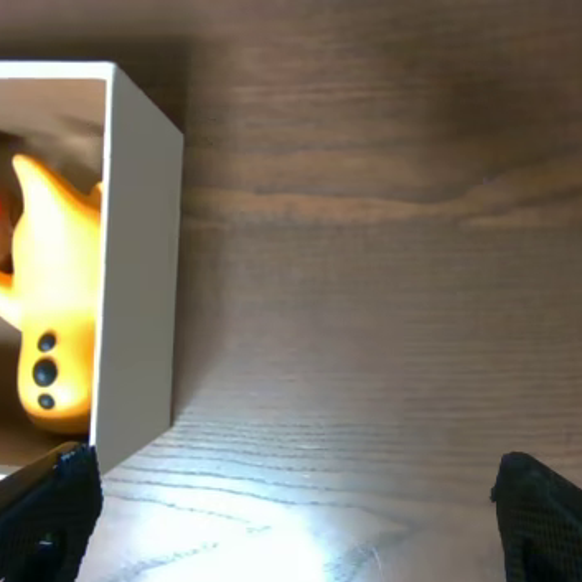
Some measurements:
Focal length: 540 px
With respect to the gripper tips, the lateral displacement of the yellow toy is 12.9 cm left.
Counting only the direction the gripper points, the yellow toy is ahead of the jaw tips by 17.5 cm.
